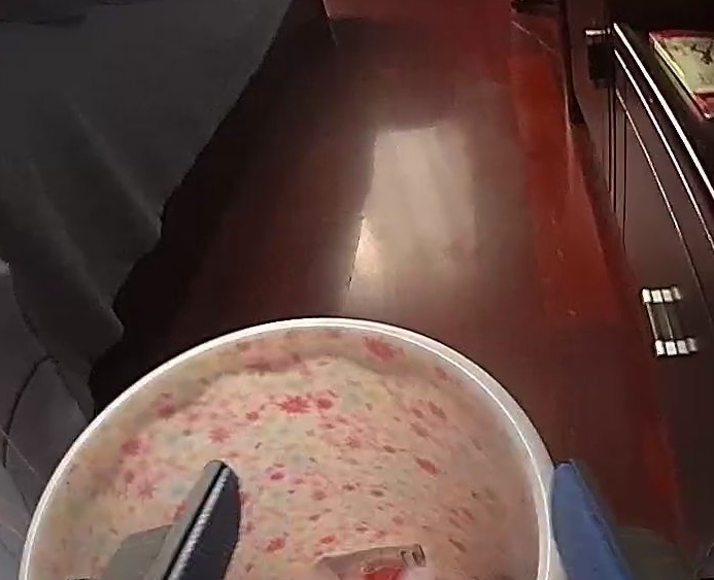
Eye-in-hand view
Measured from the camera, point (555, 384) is 75.3 cm away.
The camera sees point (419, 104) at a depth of 137.8 cm.
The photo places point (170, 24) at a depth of 98.7 cm.
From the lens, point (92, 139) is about 78.0 cm away.
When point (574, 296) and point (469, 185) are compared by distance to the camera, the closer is point (574, 296).
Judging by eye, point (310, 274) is 102.2 cm from the camera.
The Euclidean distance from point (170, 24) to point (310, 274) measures 49.9 cm.
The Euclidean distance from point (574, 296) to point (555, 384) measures 15.8 cm.
